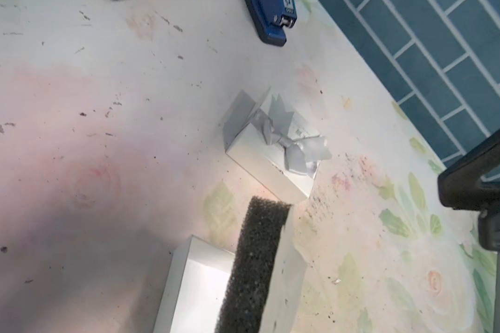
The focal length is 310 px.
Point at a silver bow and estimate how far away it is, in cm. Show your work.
Position in the image: (306, 151)
Opposite edges: (259, 108), (317, 165)
Span in pixels = sqrt((317 - 259)^2 + (165 - 108)^2) = 81 px
Real span ≈ 6.9 cm
Depth = focal length * real span / span in pixels = 310 * 6.9 / 81 = 26.4 cm
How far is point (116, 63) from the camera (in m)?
0.234
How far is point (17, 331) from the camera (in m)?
0.152
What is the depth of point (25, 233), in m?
0.168
